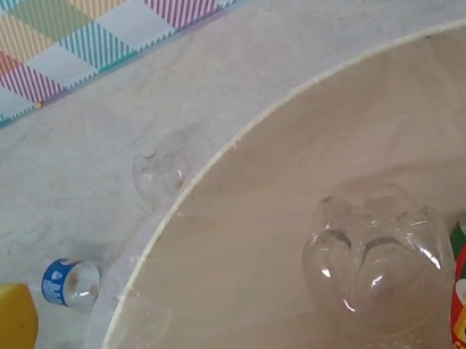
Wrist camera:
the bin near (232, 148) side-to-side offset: Left: 8mm
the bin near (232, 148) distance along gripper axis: 82mm
